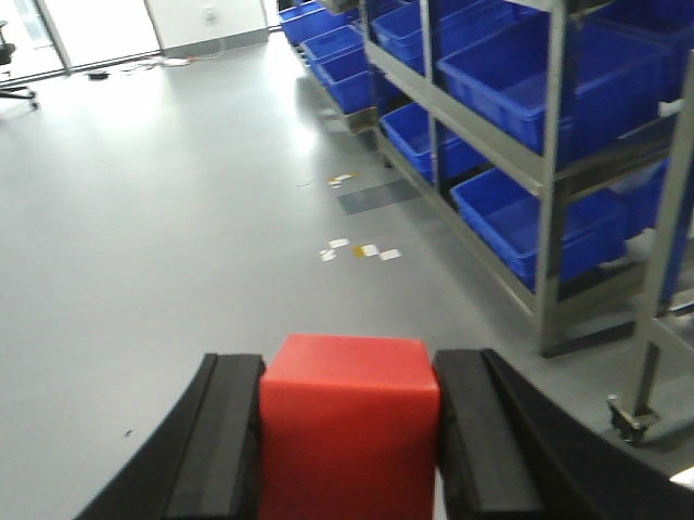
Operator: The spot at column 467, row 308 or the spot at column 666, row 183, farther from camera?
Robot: That would be the spot at column 467, row 308.
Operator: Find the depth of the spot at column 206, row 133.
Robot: 10.2 ft or so.
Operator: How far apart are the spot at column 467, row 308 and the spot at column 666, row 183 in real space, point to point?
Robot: roughly 2.6 ft
